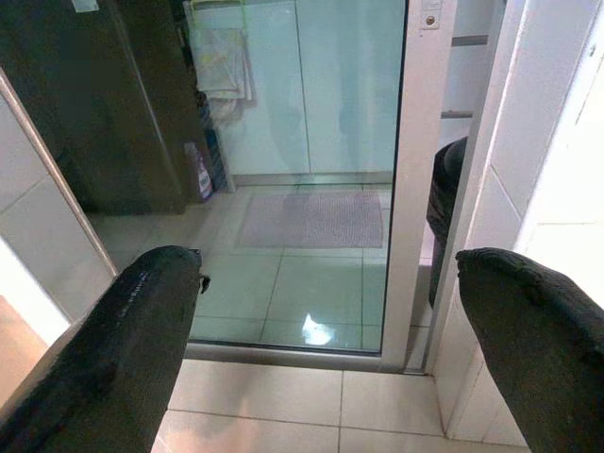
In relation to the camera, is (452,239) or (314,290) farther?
(314,290)

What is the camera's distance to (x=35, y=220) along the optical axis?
596mm

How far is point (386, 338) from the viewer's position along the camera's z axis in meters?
0.83

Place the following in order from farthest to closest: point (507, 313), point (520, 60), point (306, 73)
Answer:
point (306, 73) > point (520, 60) > point (507, 313)

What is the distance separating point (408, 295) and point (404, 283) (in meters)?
0.03

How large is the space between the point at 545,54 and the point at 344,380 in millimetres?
754

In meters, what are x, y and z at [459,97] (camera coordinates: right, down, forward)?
(0.208, -0.168, 0.509)

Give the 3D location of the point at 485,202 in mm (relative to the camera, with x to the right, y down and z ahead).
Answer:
(246, -28, 515)

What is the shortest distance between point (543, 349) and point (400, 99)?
47.8cm

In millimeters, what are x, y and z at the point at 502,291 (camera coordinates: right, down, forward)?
(43, 15, 82)

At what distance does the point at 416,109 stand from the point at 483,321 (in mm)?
460

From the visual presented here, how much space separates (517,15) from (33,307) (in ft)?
2.65

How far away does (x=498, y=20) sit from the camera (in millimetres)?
440

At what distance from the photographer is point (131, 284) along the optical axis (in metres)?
0.07

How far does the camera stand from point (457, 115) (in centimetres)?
51.3

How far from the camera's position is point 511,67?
429 mm

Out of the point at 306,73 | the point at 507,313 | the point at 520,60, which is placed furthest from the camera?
the point at 306,73

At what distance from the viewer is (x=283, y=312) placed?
881mm

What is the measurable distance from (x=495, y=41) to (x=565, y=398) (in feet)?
1.61

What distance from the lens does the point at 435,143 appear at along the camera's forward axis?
1.720 feet

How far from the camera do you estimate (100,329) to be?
0.06 metres

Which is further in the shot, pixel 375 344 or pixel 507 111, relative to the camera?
pixel 375 344

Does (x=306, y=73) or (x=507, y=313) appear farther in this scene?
(x=306, y=73)
